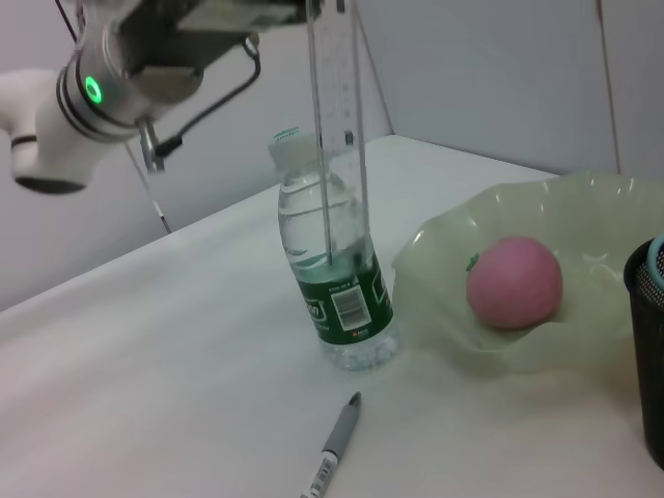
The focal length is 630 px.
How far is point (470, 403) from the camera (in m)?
0.401
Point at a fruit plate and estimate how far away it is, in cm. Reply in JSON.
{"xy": [591, 217], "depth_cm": 49.4}
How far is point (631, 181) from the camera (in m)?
0.479
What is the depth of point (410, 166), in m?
0.793
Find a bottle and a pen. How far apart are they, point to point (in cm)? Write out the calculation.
Bottle: pixel (347, 298), depth ≈ 42.7 cm
Pen: pixel (339, 436), depth ≈ 39.8 cm
Offset across the image ≈ 8.5 cm
Depth offset = 42.7 - 39.8 = 2.9 cm
Straight-line distance = √(offset across the image² + depth offset²) = √(8.5² + 2.9²) = 9.0 cm
